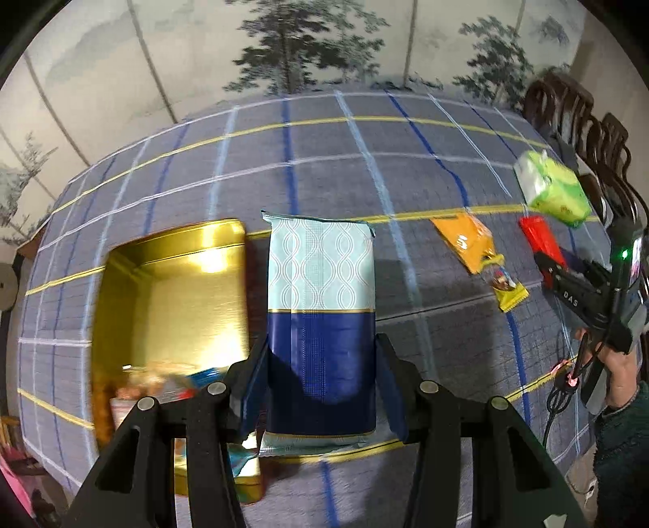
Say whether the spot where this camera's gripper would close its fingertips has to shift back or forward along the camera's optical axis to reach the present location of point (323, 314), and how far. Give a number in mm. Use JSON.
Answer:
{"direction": "back", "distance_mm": 25}

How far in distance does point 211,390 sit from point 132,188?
420 millimetres

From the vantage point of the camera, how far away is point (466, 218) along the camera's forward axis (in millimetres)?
219

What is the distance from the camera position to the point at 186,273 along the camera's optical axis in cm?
24.0

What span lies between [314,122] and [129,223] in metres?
0.327

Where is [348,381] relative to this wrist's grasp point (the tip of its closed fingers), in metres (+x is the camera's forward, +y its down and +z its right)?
(-0.032, 0.009, 0.011)

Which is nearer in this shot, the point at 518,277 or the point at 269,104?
the point at 518,277

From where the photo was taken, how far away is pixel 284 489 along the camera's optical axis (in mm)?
152

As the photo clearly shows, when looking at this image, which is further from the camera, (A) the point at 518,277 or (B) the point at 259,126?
(B) the point at 259,126

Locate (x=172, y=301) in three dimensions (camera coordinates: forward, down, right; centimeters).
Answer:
(22.8, 2.7, -15.9)

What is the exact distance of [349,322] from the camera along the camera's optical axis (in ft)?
0.345

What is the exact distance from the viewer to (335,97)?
0.392 metres

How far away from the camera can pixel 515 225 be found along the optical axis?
255mm

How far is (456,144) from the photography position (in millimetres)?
325

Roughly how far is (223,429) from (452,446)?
6.5cm

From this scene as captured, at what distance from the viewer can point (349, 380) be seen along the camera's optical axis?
0.323 feet

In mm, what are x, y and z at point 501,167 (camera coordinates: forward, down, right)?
(306, -178, 292)

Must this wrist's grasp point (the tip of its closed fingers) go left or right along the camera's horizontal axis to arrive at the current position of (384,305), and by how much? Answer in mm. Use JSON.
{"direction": "right", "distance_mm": 55}

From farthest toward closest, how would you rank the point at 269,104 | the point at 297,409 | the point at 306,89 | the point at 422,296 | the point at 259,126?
the point at 306,89, the point at 269,104, the point at 259,126, the point at 422,296, the point at 297,409

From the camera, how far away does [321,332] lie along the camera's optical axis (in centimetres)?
10.3

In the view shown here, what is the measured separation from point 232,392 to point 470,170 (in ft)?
1.267

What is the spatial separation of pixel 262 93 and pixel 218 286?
0.858 metres

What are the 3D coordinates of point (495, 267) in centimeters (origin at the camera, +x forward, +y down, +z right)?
(22.0, -1.0, 18.3)

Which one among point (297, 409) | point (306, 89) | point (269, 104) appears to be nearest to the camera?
point (297, 409)

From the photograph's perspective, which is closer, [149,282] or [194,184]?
[149,282]

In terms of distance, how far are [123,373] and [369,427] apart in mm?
256

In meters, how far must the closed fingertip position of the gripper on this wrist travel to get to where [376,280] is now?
0.116
